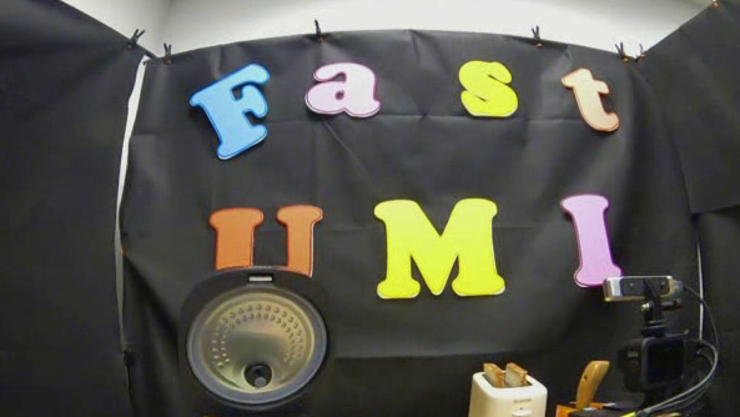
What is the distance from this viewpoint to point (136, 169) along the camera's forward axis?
3.572 feet

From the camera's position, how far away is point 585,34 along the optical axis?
4.011 ft

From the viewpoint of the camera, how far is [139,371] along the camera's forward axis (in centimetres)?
90.7

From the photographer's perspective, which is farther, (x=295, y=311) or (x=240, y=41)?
(x=240, y=41)

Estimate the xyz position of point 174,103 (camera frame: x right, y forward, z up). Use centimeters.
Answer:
(-62.5, 118.0, 42.7)

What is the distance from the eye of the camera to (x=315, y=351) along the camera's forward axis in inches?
20.52

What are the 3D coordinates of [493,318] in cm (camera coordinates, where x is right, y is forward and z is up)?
(32.7, 96.0, -30.8)

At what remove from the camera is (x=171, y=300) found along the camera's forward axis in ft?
3.173

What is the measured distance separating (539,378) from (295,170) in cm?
91.5

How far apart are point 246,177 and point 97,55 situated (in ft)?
2.303

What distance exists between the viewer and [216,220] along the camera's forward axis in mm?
1048

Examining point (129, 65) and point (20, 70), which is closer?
point (20, 70)

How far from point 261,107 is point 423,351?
91.2cm

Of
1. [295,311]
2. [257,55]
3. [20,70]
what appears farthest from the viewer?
[257,55]

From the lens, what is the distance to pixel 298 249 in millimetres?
1023

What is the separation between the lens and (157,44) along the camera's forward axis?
1.367 meters

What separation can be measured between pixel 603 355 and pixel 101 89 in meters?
1.677

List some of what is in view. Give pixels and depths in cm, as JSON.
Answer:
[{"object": "toaster", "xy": [507, 415], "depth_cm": 57.2}]
